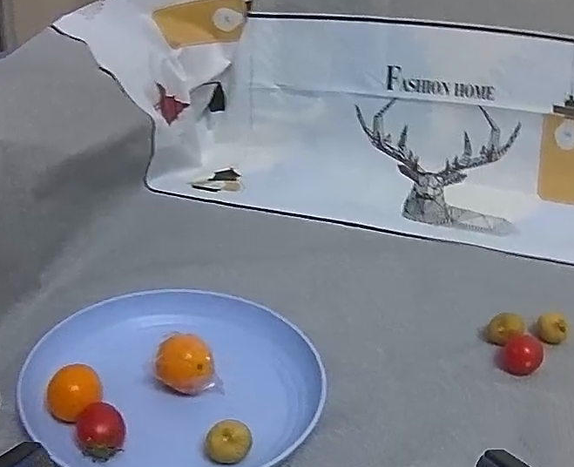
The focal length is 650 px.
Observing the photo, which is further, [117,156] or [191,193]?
[191,193]

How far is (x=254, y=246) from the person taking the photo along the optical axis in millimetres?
606

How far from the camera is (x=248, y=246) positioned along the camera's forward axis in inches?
23.85

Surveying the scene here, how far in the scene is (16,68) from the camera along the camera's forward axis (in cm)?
55.0

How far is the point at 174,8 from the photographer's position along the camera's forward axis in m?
0.71

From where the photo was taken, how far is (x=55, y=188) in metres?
0.52

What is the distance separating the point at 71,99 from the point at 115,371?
0.27 meters

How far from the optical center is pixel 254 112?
2.603 feet

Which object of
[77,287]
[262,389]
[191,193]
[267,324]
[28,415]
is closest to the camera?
[28,415]

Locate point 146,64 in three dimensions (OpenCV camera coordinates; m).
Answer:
(-0.150, -0.185, 0.681)

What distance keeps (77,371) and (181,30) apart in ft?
1.52

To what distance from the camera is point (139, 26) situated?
27.28 inches

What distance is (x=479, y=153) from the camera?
28.65 inches

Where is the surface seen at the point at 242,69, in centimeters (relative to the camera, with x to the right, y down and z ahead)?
(-5.3, -20.1, 78.1)

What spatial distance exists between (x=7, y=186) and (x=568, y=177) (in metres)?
0.58

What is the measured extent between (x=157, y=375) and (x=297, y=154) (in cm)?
41.5

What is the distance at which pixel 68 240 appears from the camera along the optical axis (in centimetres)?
55.4

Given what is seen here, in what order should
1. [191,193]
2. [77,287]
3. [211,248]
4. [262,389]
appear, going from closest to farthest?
[262,389] < [77,287] < [211,248] < [191,193]

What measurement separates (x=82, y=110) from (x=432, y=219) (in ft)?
1.19

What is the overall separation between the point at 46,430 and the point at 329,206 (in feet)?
1.31

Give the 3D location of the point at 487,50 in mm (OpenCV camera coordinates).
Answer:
(226, -211, 699)

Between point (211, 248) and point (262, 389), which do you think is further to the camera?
point (211, 248)

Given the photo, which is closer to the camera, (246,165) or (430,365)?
(430,365)
